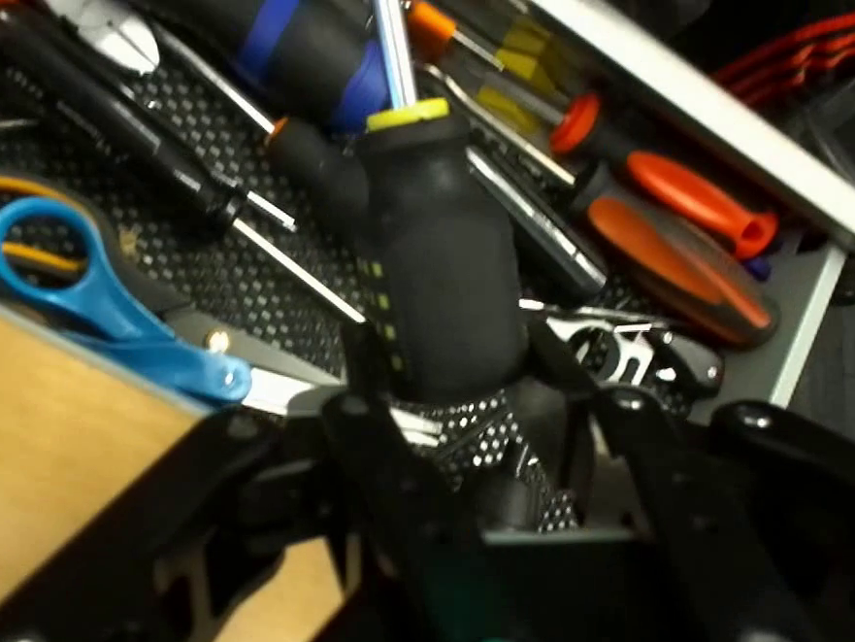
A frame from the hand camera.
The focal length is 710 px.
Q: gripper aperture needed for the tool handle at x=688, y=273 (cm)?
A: It measures about 3.8 cm.
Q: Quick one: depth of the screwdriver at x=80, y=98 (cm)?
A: Around 25.4 cm.
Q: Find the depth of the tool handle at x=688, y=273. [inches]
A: About 13.5 in from the camera.
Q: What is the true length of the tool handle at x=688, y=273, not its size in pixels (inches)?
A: It measures roughly 4.7 in.
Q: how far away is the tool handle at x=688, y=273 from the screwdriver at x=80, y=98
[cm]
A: Just about 28.1 cm.
